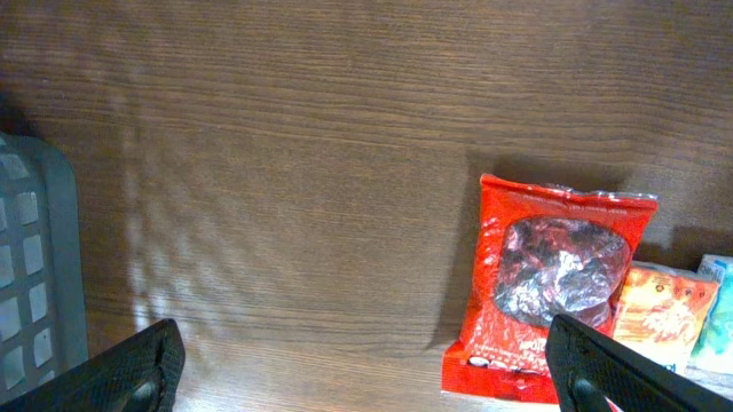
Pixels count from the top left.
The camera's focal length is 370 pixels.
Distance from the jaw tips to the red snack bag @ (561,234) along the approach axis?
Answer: 13.9cm
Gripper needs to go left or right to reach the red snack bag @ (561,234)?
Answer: right
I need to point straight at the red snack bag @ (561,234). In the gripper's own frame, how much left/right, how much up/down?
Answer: 12.7cm to the right, 5.0cm down
